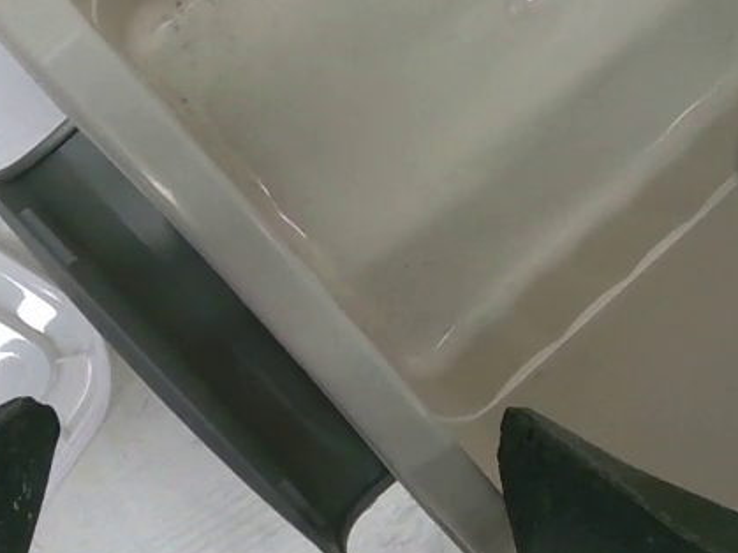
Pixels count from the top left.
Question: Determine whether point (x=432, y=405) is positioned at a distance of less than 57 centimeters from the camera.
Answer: yes

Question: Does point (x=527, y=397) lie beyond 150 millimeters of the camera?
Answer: yes

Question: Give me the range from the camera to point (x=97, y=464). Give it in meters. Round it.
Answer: about 0.27 meters

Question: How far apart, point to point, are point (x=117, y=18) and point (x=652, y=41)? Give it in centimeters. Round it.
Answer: about 20 centimeters

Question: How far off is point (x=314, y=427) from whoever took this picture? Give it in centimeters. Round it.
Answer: about 15 centimeters

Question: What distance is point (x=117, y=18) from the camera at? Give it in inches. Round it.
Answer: about 10 inches

